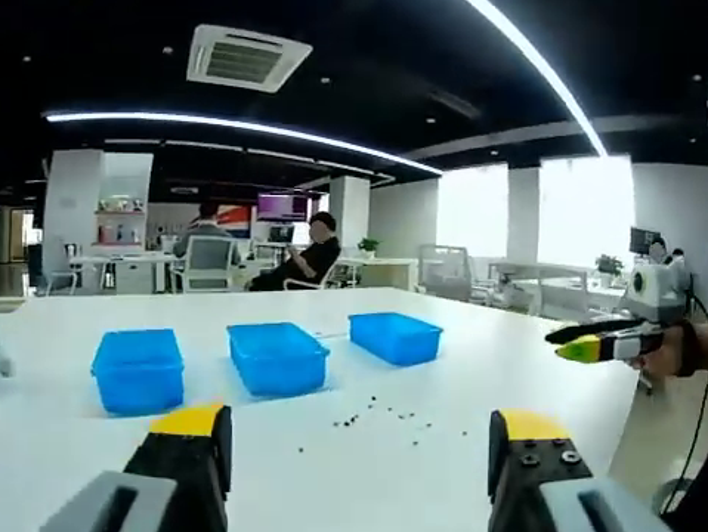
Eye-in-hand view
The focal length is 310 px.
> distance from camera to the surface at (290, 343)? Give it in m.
About 0.517 m.
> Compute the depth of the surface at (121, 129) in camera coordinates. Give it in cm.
About 316.2 cm.
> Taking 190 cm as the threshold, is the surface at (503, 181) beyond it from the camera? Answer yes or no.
Yes.
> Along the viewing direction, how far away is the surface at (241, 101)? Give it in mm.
About 2913 mm.
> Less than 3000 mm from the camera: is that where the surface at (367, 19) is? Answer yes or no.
Yes.
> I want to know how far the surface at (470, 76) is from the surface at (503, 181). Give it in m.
About 2.098 m.
